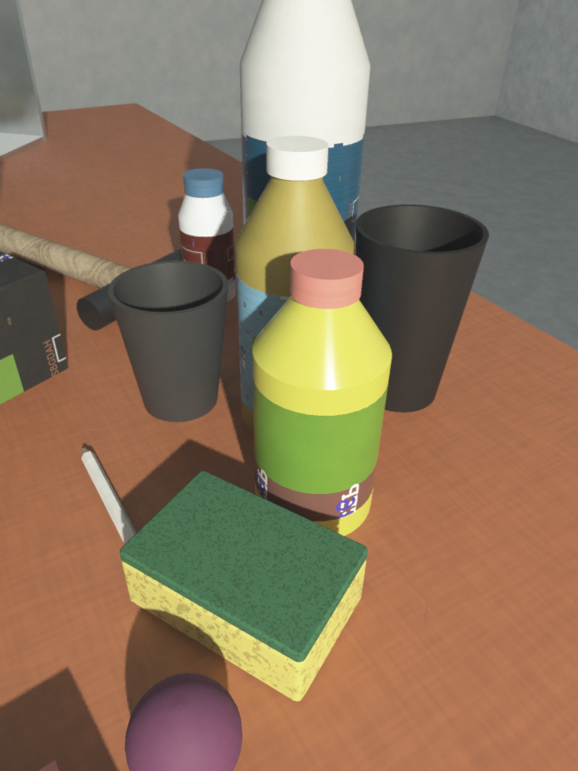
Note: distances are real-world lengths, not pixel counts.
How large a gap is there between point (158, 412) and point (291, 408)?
143 millimetres

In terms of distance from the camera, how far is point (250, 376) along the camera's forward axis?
0.347 m

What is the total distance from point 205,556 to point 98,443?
138mm

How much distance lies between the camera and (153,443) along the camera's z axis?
1.180 feet

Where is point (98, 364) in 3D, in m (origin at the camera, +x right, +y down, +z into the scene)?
(-0.134, -0.015, 0.426)

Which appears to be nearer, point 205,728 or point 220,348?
point 205,728

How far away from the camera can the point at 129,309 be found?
1.063 feet

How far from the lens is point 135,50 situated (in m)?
3.320

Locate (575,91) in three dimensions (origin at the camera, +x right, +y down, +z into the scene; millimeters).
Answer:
(1804, -1851, 3802)

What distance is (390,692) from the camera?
242mm

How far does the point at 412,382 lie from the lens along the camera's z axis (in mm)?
371

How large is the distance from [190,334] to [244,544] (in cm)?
12.8

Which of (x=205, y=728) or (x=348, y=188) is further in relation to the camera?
(x=348, y=188)

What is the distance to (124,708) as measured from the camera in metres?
0.235

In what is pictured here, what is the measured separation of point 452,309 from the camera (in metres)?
0.341

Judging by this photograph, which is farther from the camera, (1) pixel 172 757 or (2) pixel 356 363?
(2) pixel 356 363

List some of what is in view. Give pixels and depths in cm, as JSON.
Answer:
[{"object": "ball", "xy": [184, 726], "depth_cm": 19.3}]

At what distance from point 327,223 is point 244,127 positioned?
0.106 metres
